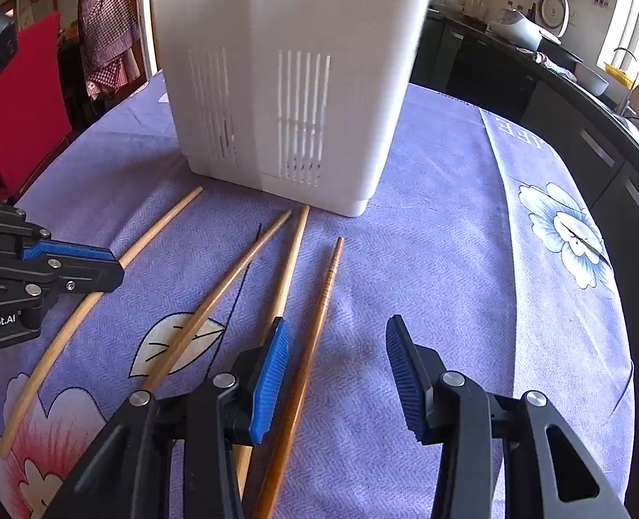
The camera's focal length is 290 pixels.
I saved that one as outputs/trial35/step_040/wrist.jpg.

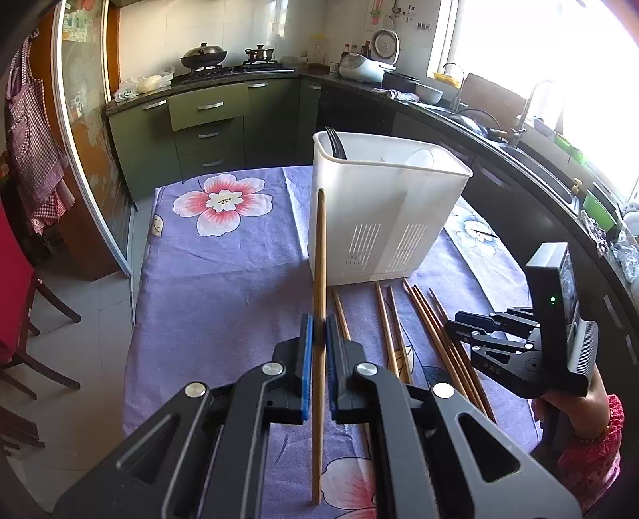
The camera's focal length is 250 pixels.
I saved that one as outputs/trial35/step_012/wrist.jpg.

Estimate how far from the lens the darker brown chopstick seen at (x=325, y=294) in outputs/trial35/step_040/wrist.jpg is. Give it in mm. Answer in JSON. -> {"answer_mm": 141}
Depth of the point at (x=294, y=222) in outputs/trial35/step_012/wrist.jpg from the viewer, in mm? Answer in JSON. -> {"answer_mm": 349}
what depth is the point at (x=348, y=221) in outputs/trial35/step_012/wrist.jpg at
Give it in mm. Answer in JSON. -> {"answer_mm": 204}
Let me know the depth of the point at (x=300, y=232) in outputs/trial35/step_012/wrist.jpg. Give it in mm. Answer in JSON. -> {"answer_mm": 335}
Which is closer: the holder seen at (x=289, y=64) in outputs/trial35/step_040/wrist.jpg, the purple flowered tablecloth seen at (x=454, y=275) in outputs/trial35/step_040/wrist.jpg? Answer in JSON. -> {"answer": "holder"}
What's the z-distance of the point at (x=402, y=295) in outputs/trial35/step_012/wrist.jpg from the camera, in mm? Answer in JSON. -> {"answer_mm": 282}
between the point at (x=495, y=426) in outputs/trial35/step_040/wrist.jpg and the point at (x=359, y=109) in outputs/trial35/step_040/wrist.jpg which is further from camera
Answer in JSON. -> {"answer": "point at (x=359, y=109) in outputs/trial35/step_040/wrist.jpg"}
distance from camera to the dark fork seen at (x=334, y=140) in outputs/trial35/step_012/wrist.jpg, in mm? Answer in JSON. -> {"answer_mm": 192}
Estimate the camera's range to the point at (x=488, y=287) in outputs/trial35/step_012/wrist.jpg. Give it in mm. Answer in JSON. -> {"answer_mm": 305}
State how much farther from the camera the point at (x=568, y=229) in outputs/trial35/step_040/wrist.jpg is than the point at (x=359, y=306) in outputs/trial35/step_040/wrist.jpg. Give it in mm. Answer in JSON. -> {"answer_mm": 52}
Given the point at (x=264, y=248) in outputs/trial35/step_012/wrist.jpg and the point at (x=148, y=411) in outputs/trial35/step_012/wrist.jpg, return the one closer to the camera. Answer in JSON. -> {"answer": "point at (x=148, y=411) in outputs/trial35/step_012/wrist.jpg"}
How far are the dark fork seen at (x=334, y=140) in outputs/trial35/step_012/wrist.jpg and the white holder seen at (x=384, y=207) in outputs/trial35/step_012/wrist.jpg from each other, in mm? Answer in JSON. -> {"answer_mm": 72}
